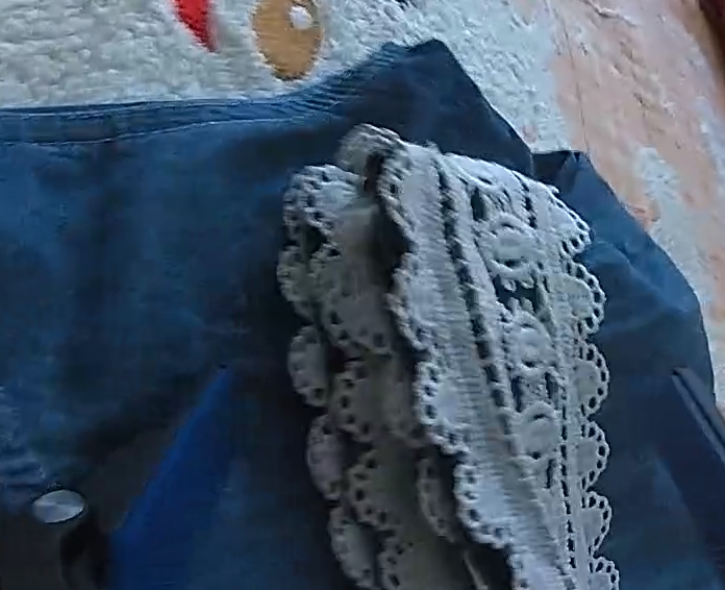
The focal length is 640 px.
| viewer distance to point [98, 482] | 3.2 in. |
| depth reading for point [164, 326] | 4.2 in. |
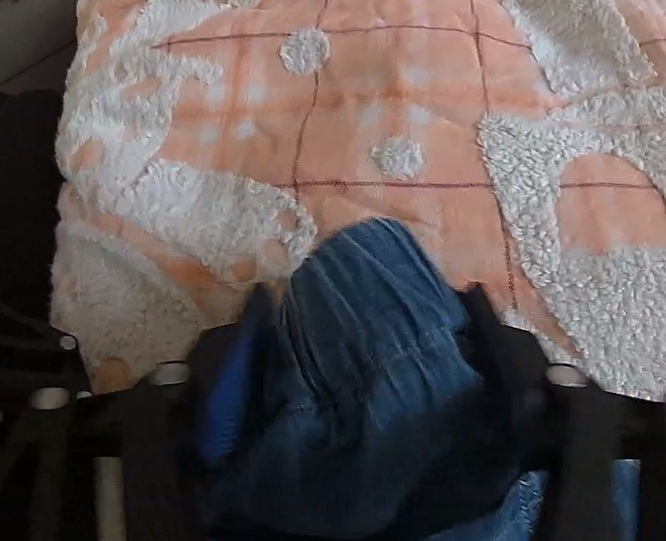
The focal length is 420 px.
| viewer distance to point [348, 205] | 6.1 in. |
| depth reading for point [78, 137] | 7.1 in. |
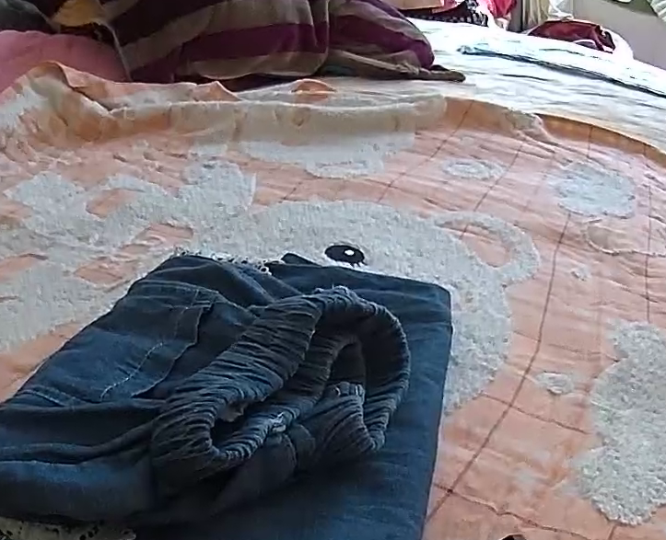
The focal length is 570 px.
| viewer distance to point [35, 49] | 28.8 in. |
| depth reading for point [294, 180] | 21.5 in. |
